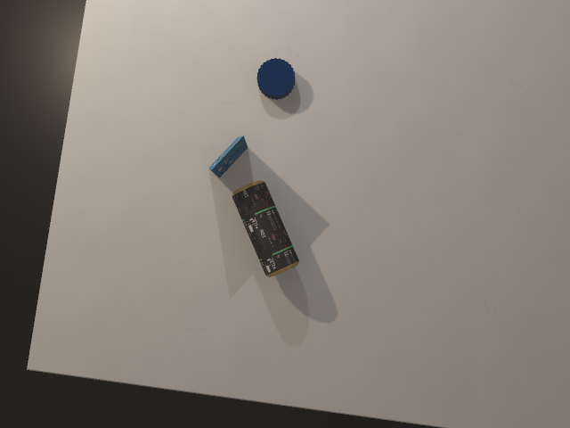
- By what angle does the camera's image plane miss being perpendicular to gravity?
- 3°
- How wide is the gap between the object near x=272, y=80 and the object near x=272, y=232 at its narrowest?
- 129 millimeters
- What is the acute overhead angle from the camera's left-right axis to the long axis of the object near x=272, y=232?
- 67°
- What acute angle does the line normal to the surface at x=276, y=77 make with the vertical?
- 0°
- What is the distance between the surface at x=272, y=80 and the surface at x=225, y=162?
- 146 millimeters
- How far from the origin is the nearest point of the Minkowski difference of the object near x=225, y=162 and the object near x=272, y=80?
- 77 millimeters
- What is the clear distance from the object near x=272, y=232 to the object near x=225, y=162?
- 34 millimeters
